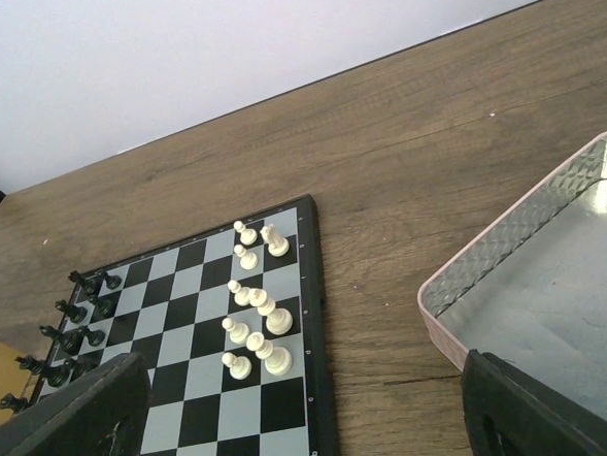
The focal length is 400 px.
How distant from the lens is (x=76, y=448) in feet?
0.218

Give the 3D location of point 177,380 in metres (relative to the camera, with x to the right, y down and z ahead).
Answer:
(-0.096, 0.116, 0.303)

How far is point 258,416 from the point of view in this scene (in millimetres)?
261

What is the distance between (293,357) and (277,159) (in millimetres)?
250

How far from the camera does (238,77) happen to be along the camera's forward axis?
57.4cm

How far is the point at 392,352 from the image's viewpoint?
0.270 meters

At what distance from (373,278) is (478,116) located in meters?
0.191

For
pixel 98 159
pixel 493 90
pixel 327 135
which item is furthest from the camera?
pixel 98 159

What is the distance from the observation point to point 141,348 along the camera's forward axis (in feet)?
1.113

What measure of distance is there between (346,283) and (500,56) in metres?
0.297

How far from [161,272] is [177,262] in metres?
0.019

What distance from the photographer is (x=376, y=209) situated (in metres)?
0.355

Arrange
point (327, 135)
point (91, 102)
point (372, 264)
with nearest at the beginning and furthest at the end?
point (372, 264), point (327, 135), point (91, 102)

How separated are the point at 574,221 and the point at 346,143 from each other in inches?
8.87

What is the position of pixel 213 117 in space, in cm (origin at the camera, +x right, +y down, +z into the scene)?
(-14.0, -17.3, 62.8)

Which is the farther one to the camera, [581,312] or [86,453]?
[581,312]

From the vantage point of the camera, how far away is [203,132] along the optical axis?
57.8 centimetres

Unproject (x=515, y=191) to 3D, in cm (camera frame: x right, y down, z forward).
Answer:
(16.3, -2.8, 31.0)

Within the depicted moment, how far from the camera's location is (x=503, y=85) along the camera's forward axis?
1.275 ft

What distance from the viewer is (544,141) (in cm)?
32.7

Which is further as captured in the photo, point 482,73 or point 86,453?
point 482,73

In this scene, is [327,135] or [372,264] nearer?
[372,264]

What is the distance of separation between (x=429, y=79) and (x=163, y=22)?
1.133ft
